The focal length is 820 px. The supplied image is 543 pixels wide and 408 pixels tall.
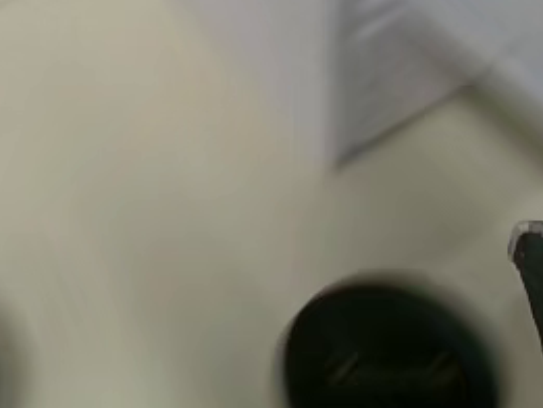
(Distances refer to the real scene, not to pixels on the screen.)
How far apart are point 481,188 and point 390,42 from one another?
5.5 cm

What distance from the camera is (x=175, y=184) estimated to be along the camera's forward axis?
0.25 m

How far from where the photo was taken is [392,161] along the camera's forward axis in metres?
0.25

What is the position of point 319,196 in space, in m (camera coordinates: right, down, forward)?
(0.013, -0.003, 0.247)

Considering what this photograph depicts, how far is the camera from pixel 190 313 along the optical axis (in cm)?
22.8

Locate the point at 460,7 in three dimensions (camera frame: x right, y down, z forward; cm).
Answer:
(4.1, -4.4, 18.8)

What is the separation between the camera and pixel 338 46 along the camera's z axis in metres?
0.21

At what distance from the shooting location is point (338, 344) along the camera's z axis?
0.652 ft

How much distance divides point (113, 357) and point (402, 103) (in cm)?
11.1

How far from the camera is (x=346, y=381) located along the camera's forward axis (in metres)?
0.20

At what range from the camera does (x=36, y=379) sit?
218mm

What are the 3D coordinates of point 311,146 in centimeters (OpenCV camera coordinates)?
(1.1, -1.8, 25.6)

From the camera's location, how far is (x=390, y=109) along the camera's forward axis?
0.25 metres

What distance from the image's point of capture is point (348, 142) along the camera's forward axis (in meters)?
0.25
